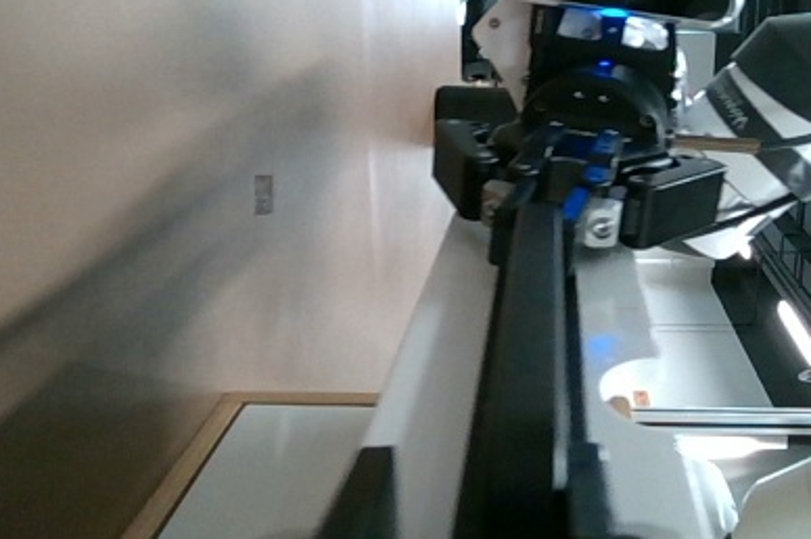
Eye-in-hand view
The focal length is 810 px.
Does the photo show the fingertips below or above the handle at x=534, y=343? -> below
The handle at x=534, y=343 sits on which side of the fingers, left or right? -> right
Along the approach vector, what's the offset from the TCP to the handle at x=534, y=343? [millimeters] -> 10
